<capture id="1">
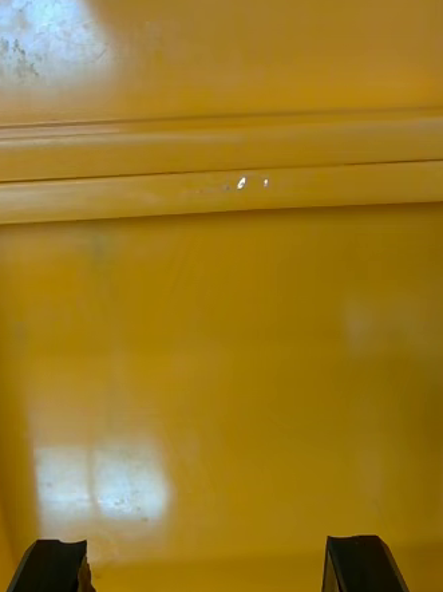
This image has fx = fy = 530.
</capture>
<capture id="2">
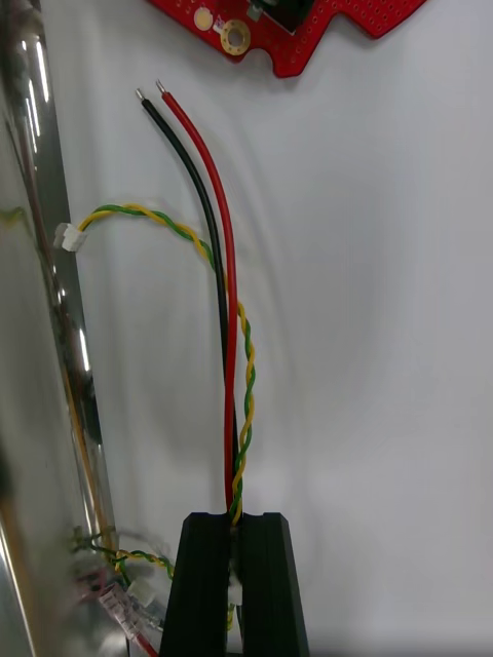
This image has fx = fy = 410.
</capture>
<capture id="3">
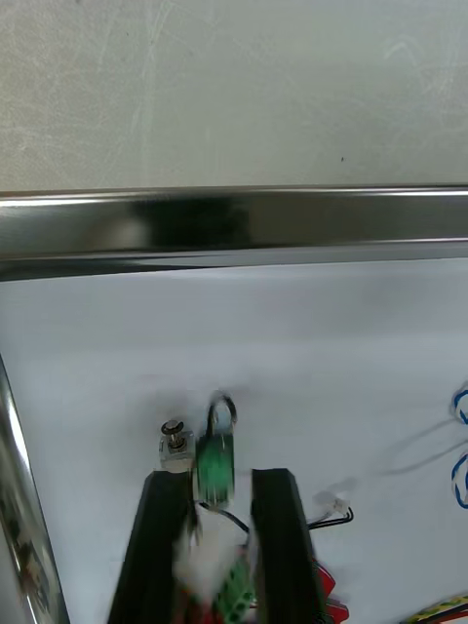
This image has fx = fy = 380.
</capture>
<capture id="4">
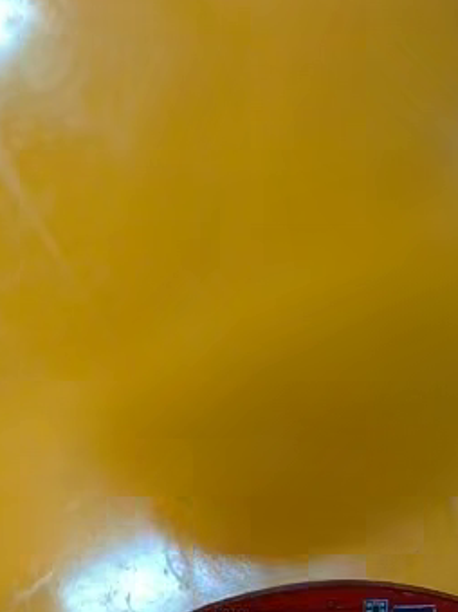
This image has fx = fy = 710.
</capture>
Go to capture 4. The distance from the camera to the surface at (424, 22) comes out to 117 mm.
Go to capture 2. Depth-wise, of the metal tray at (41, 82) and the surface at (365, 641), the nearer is the metal tray at (41, 82).
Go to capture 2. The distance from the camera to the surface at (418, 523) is 122 mm.
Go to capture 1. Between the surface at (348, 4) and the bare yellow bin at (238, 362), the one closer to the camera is the surface at (348, 4).
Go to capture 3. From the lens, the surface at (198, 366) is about 117 mm away.
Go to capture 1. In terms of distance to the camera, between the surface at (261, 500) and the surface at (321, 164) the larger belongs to the surface at (261, 500).
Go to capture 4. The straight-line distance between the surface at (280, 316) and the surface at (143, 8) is 58 mm.
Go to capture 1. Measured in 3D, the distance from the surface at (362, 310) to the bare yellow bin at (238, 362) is 72 mm.
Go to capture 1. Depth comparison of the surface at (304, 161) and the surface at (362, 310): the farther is the surface at (362, 310).
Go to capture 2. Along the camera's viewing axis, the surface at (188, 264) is 101 mm out.
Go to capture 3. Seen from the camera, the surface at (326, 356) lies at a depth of 121 mm.
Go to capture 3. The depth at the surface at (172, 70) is 91 mm.
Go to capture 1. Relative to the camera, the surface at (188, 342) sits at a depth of 283 mm.
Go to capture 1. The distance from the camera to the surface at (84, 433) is 298 mm.
